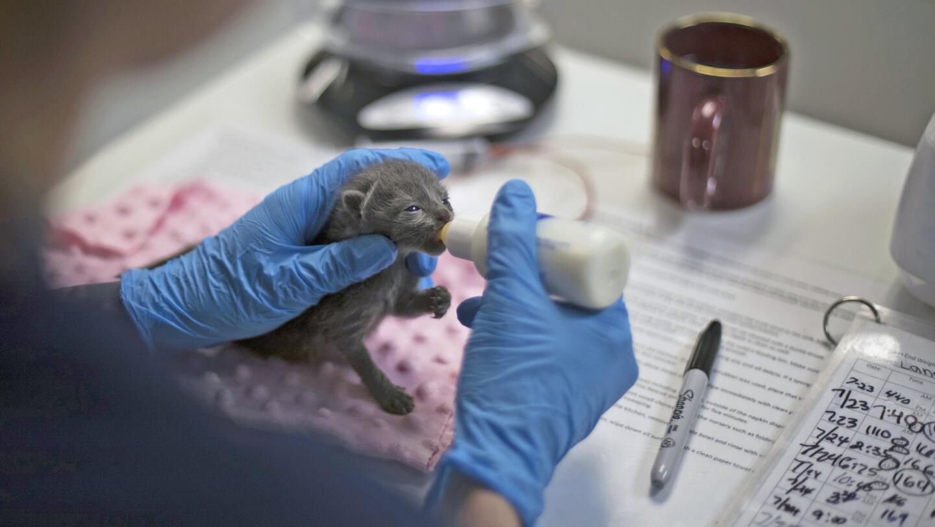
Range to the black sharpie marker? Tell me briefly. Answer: 0.581 metres from the camera.
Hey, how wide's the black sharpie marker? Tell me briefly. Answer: About 0.011 metres, judging by the image.
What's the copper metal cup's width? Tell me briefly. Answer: Probably around 0.076 metres.
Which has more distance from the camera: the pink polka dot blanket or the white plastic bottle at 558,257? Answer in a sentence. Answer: The pink polka dot blanket lies farther out.
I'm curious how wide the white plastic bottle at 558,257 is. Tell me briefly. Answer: 0.033 metres, roughly.
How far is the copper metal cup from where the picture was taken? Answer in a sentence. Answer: The camera is 0.678 metres from the copper metal cup.
